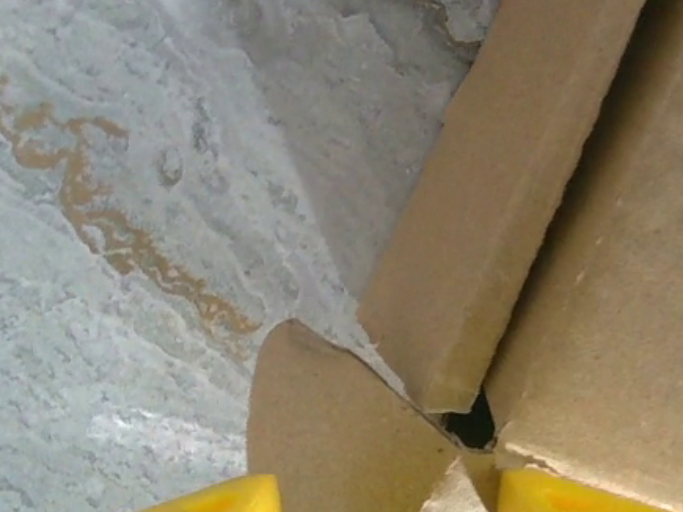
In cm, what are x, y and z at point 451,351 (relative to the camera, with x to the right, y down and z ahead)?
(1.7, 1.4, 9.2)

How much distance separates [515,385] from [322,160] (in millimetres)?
66

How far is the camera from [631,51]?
0.088m

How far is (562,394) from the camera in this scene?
0.091 metres

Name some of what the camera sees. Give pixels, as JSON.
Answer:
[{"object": "narrow wall strip", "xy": [511, 181]}]

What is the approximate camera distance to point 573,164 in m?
0.090

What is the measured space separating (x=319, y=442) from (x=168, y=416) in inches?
1.89

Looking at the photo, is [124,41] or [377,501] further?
[124,41]

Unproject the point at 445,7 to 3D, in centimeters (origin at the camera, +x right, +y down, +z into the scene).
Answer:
(2.2, -5.3, 13.2)

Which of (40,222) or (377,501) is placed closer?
(377,501)

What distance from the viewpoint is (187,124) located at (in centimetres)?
12.7

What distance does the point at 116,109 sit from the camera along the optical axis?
0.407 ft

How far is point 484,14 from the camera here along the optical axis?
0.438ft

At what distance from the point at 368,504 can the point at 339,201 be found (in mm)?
66

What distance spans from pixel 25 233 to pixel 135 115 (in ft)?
0.106

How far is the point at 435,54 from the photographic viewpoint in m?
0.134

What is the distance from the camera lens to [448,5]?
0.132 metres
